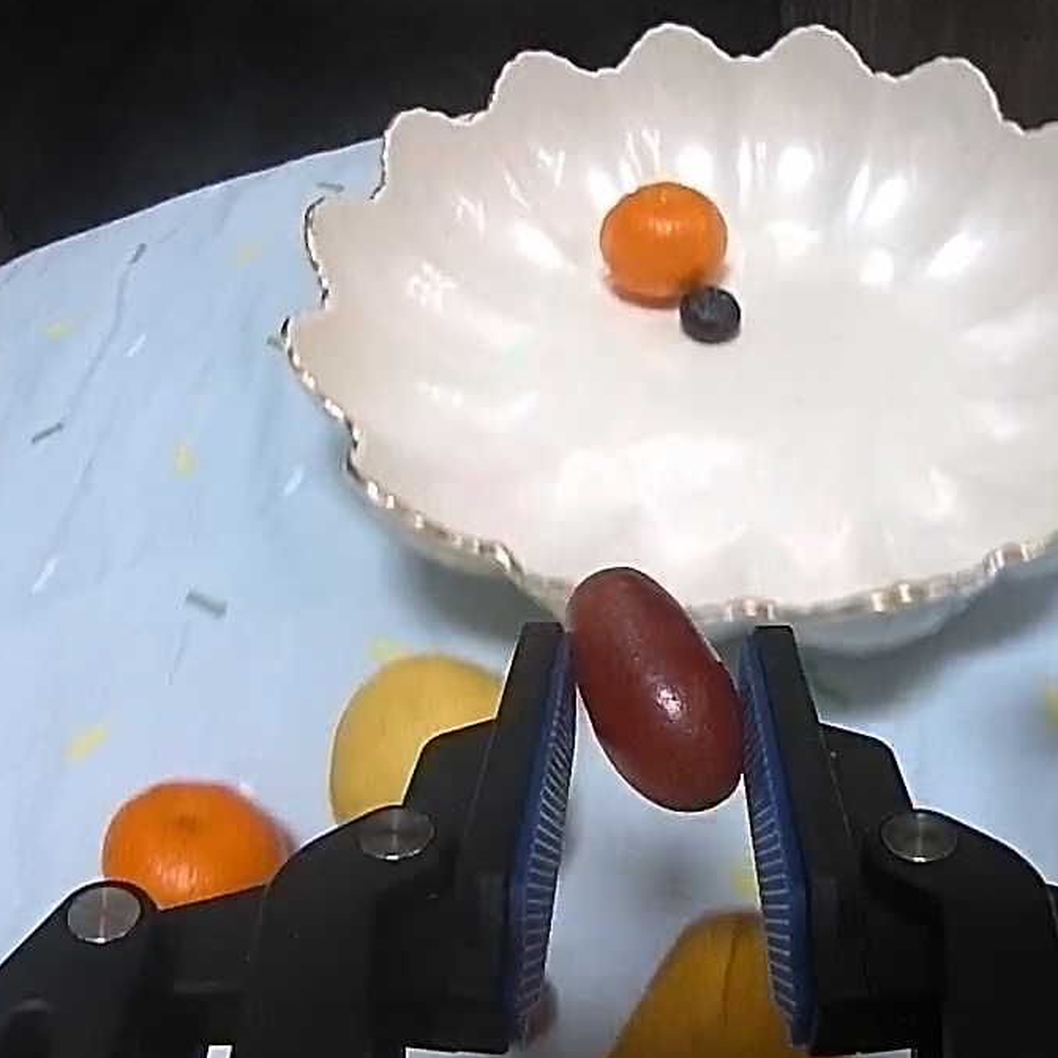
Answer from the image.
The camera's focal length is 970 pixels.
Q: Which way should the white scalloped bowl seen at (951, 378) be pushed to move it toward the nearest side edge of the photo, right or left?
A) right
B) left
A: A
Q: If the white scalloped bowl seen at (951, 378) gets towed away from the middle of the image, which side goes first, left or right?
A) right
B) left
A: A
